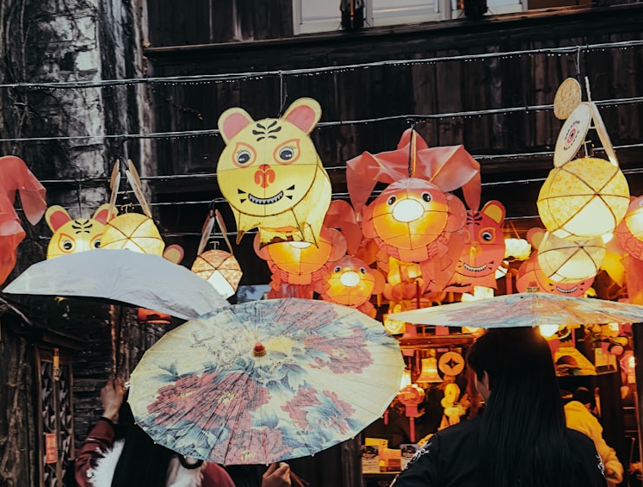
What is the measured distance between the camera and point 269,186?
628 cm

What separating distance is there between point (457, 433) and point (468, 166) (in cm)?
399

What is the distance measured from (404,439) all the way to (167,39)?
6.32 meters

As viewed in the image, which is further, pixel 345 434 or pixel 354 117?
pixel 354 117

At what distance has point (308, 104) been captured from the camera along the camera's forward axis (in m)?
6.47

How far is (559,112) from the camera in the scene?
6828 millimetres

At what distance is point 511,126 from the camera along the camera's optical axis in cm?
1007

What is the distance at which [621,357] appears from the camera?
39.1 feet

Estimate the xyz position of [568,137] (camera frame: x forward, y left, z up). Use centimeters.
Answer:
(622, -160, 69)

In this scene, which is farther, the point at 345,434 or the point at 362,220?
the point at 362,220

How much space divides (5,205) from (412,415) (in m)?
7.29

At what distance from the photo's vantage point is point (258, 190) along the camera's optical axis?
630 cm

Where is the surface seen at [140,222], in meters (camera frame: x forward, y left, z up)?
(7.31, 1.37, 0.16)

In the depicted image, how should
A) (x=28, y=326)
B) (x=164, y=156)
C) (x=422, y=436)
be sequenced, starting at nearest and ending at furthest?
(x=28, y=326)
(x=164, y=156)
(x=422, y=436)

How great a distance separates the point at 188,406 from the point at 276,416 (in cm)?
33

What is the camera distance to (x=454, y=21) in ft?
33.7

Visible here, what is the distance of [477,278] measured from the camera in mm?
8601

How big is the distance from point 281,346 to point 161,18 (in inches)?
309

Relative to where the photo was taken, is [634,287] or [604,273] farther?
[604,273]

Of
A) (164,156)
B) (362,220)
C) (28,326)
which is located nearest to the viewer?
(362,220)

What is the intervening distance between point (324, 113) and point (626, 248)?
4.03 meters

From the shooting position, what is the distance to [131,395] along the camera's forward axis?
3602 mm

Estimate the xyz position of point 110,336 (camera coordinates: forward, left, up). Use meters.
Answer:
(10.23, 2.24, -0.99)
